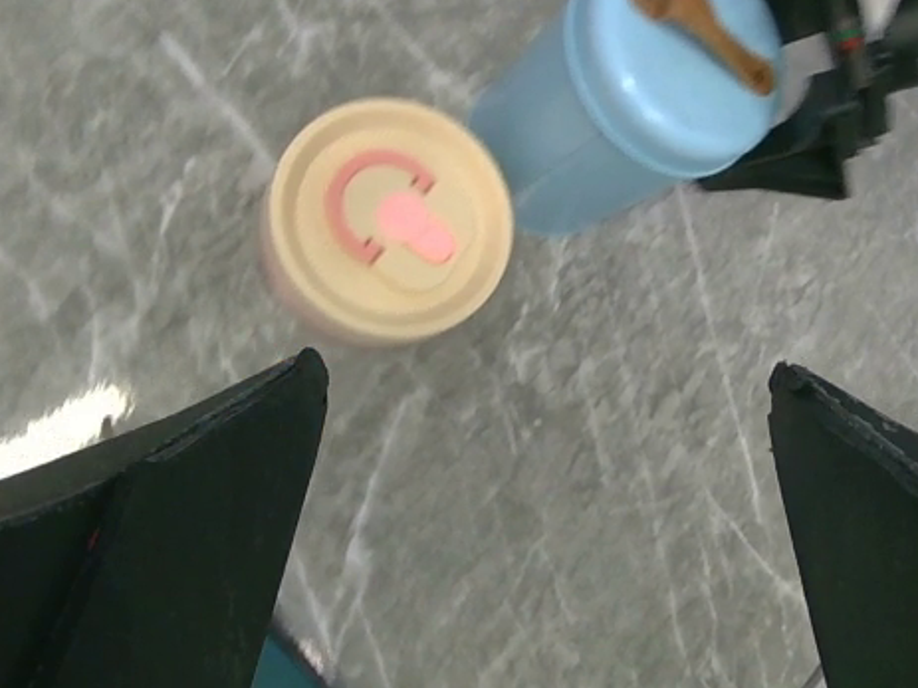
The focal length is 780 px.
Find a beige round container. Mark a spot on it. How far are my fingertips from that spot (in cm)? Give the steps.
Where the fingertips would meet: pixel (545, 377), depth ≈ 14.9 cm
Beige round container: pixel (391, 221), depth ≈ 36.3 cm
Forward = object depth - fingertip depth = 36.3 - 14.9 = 21.4 cm
Right of the fingertips ≈ -8.0 cm
Down from the fingertips ≈ -4.7 cm
Straight-line distance = √(forward² + right² + down²) = √(21.4² + (-8.0)² + (-4.7)²) = 23.3 cm
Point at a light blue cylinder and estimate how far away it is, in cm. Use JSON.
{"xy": [639, 82], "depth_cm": 32.1}
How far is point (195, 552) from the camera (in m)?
0.10
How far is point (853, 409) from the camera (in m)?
0.12
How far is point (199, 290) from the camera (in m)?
0.38
